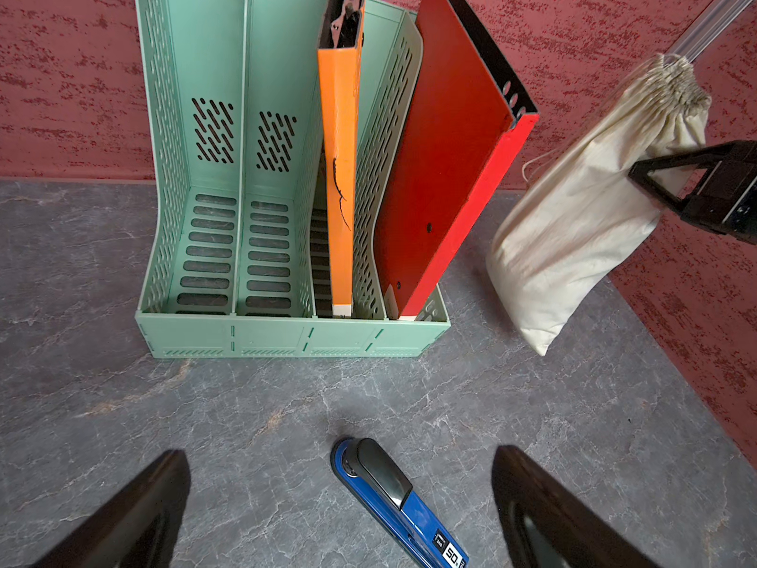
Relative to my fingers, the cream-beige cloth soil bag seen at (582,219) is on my right.
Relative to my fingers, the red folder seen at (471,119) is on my right.
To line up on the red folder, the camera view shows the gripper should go up.
